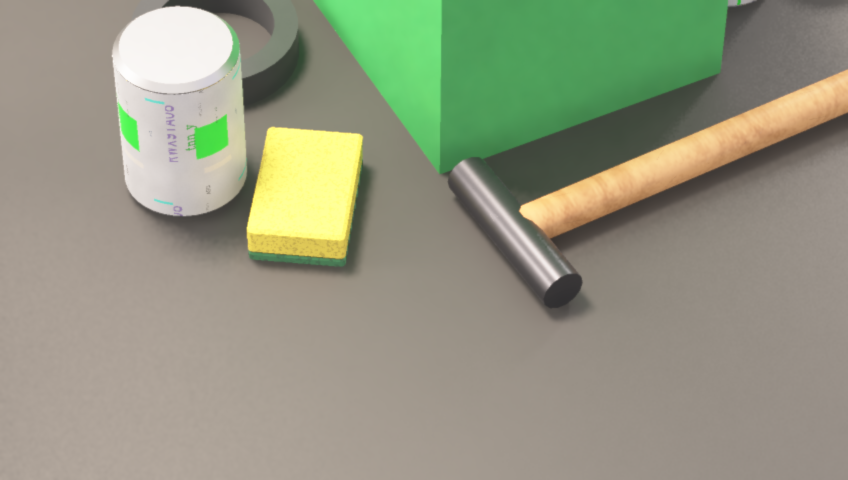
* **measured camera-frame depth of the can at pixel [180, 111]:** 1.65 metres.
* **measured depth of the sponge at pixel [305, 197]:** 1.69 metres.
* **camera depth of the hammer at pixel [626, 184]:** 1.70 metres.
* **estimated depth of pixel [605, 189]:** 1.70 metres.
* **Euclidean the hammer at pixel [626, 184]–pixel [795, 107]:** 0.12 metres.
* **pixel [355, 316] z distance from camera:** 1.66 metres.
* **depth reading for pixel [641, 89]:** 1.78 metres.
